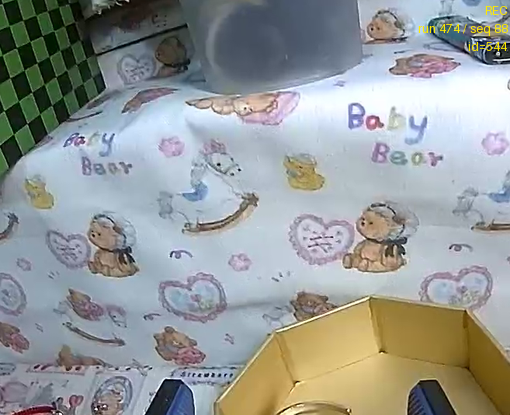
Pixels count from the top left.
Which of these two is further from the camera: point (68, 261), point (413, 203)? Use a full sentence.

Of point (68, 261) and point (413, 203), the more remote from the camera is point (68, 261).

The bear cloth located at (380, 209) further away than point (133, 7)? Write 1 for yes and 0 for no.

0

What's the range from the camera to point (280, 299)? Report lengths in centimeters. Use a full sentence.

Relative to the camera, point (280, 299) sits at a depth of 23.1 centimetres.

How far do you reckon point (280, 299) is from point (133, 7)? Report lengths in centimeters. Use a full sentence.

In the real scene, point (280, 299) and point (133, 7) are separated by 20.8 centimetres, point to point.

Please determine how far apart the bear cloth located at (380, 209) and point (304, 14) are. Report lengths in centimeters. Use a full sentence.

Going straight from the bear cloth located at (380, 209) to point (304, 14) covers 8.9 centimetres.

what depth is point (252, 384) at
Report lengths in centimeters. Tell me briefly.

The scene depth at point (252, 384) is 20.5 centimetres.

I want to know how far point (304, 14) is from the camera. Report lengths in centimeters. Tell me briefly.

Along the camera's viewing axis, point (304, 14) is 18.5 centimetres out.

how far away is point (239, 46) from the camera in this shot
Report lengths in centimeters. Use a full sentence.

From the viewpoint of this photo, point (239, 46) is 19.5 centimetres away.

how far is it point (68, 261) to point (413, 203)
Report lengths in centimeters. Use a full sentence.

A straight line from point (68, 261) to point (413, 203) would be 17.8 centimetres long.

